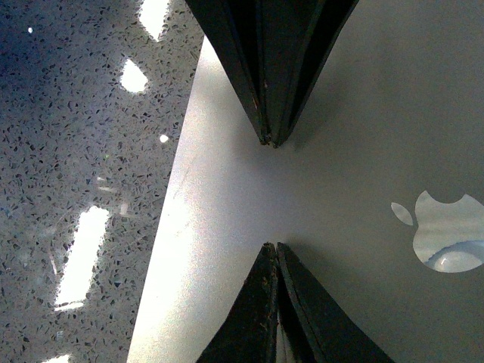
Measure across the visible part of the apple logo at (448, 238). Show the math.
Real size ≈ 2.5 cm
Opposite edges: (447, 271), (451, 203)
Size in pixels = sqrt((451 - 447)^2 + (271 - 203)^2) = 68 px
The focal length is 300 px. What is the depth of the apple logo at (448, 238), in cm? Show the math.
Depth = focal length * real size / size in pixels = 300 * 2.5 / 68 = 11.0 cm
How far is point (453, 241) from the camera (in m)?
0.11
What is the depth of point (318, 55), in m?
0.08
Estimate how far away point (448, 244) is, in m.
0.11
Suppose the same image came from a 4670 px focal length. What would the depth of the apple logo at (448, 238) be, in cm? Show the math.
Depth = focal length * real size / size in pixels = 4670 * 2.5 / 68 = 171.7 cm
